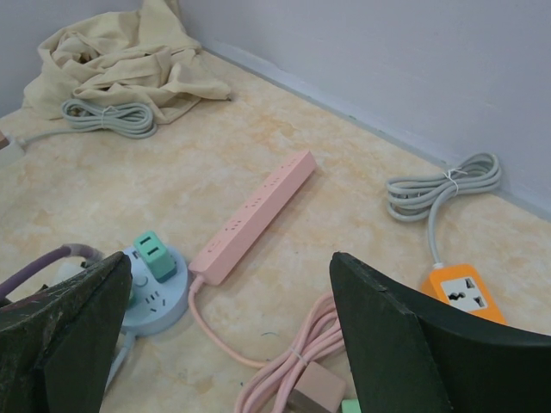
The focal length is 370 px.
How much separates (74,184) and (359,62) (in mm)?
487

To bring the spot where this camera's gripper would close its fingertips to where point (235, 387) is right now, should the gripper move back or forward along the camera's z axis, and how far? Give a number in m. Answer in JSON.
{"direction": "forward", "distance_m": 0.220}

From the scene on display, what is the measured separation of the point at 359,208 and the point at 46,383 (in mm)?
461

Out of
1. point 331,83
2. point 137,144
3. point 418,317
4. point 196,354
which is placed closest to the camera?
point 418,317

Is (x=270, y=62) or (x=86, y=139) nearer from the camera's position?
(x=86, y=139)

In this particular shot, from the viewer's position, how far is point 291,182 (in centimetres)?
50.8

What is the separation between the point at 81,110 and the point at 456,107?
0.60 metres

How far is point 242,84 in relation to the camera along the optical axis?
2.337ft

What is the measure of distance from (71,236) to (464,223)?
0.52 m

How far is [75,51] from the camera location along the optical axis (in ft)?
2.18

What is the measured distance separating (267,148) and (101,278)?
0.49 metres

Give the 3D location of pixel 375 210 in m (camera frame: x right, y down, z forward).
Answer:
(0.131, 0.005, 0.504)

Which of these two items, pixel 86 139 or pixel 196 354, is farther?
pixel 86 139

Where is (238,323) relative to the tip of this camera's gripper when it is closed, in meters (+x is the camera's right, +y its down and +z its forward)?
(-0.025, 0.109, 0.262)

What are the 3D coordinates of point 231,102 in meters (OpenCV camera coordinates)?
(-0.082, -0.189, 0.676)

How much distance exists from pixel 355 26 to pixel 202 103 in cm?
28.8

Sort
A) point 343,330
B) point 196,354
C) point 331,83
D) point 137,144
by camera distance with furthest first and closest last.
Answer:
point 331,83, point 137,144, point 196,354, point 343,330

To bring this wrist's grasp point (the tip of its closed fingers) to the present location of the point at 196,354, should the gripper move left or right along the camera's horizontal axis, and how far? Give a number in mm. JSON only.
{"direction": "left", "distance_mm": 67}

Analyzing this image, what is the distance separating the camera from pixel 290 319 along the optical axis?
0.41 m

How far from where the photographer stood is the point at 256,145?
0.60 m

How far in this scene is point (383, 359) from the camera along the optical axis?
0.10 m

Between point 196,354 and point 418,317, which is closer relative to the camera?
point 418,317

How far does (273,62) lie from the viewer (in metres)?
0.73

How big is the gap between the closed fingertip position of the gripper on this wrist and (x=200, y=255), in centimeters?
29.1

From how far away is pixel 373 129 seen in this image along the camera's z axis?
0.62m

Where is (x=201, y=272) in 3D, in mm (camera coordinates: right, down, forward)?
(-83, 73, 408)

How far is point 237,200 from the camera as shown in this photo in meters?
0.53
